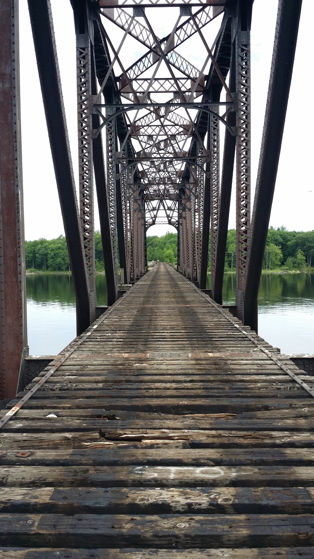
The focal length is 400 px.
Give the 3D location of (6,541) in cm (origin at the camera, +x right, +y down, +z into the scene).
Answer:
(-75, 130, 199)

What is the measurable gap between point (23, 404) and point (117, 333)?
3.55 meters

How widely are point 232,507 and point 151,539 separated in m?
0.49

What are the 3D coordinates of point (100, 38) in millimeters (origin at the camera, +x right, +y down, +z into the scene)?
(-1518, -6432, 10742)

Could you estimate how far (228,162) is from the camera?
10156mm

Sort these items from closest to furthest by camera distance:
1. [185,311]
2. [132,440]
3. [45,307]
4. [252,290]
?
[132,440], [252,290], [185,311], [45,307]

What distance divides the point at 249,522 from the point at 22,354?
3.33 meters

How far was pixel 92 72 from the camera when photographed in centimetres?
1047

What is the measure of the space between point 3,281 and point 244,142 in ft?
21.4

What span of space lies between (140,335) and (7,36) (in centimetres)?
465

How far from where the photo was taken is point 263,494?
231cm

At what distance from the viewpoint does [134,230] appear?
2722 cm

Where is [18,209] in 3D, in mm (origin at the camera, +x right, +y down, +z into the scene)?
(-1576, -795, 4559)

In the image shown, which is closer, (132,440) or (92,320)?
(132,440)

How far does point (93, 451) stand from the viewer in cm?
279

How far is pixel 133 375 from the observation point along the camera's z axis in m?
4.54

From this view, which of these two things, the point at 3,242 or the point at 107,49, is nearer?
the point at 3,242

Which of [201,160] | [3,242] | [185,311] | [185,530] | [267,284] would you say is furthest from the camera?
[267,284]

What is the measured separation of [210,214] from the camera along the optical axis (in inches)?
527

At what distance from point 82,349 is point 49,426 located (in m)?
2.75

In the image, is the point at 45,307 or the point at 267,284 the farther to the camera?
the point at 267,284

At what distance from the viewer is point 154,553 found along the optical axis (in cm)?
191

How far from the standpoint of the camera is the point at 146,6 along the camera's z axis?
973 cm
